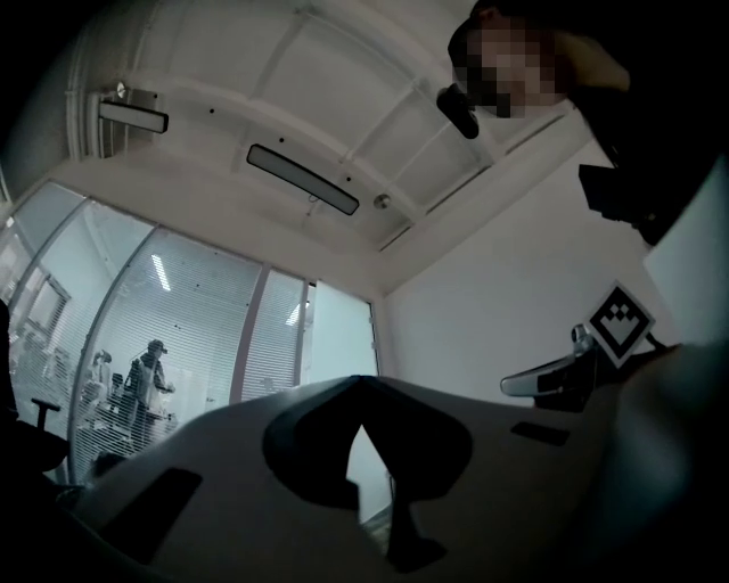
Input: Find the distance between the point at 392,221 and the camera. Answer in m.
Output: 2.889 m
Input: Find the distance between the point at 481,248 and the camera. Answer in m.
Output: 1.578 m
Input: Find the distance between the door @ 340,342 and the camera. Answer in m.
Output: 1.711 m
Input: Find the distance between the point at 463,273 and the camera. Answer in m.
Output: 1.672 m
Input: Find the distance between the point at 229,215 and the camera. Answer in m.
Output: 1.523 m
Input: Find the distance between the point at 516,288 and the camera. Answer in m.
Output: 1.213 m
